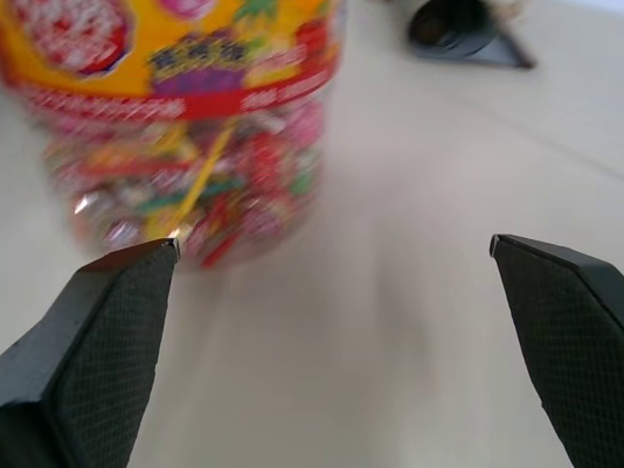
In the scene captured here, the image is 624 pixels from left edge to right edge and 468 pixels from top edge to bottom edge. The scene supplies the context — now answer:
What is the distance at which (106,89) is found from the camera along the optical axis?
5.41 inches

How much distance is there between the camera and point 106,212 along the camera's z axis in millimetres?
184

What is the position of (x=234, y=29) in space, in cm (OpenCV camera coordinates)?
(-2.3, -6.1, 13.6)

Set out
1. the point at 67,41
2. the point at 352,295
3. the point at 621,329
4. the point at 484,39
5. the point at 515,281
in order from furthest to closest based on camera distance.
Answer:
the point at 484,39, the point at 352,295, the point at 67,41, the point at 515,281, the point at 621,329

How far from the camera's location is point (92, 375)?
0.063 meters

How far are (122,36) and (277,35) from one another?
0.046 metres

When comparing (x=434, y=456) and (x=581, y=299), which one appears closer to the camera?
(x=581, y=299)

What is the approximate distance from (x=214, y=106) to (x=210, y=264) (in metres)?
0.077

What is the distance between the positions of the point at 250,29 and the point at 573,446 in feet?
0.433

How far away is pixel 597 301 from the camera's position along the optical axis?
67mm

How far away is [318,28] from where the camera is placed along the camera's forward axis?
154 millimetres

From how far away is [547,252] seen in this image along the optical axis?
0.270ft

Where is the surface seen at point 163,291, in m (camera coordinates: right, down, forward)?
(-0.030, 0.012, 0.092)

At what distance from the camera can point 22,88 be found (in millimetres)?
145

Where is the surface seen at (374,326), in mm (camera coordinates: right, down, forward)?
(24, 36, 176)

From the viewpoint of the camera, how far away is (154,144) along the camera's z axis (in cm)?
15.6

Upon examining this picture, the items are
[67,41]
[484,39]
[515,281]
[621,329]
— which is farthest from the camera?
[484,39]

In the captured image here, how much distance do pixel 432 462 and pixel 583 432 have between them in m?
0.077

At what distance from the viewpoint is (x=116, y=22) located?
0.409 feet

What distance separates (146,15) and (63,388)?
10.5cm

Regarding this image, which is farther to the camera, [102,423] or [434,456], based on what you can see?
[434,456]

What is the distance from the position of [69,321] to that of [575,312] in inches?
3.00
